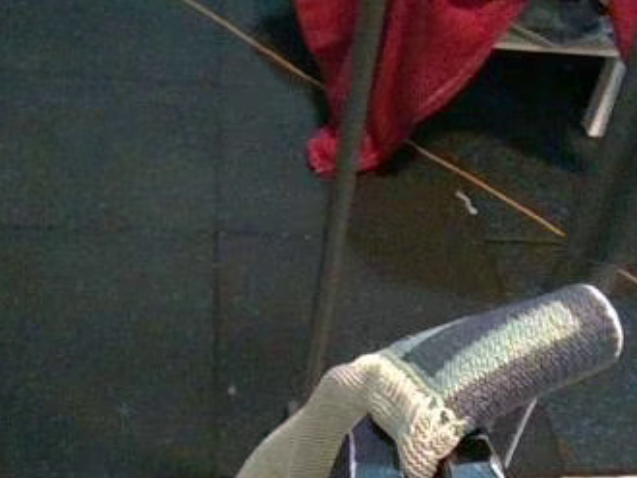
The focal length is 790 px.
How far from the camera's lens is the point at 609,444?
988 mm

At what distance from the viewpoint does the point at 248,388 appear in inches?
39.98

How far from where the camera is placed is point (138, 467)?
2.990 feet

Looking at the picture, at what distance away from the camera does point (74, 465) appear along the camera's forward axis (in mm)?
904

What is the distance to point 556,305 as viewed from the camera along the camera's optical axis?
98mm

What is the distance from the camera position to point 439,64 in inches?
46.66

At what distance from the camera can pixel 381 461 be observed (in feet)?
0.276

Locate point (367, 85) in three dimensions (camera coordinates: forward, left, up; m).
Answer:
(0.546, -0.034, 0.104)

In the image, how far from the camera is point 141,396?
3.233 ft

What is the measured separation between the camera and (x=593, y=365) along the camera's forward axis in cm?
9.6
